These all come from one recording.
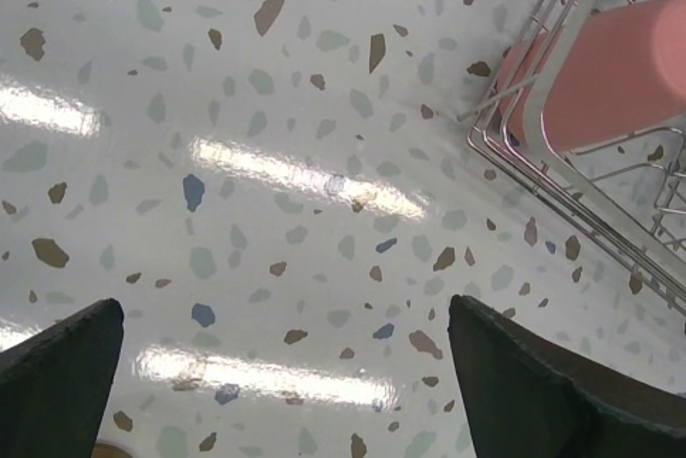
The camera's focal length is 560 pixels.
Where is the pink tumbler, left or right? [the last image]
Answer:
right
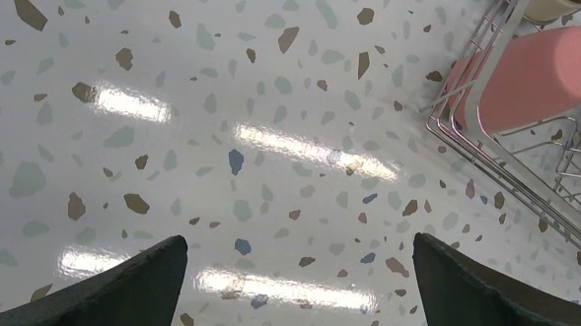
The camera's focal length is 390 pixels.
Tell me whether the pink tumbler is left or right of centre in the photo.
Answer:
right
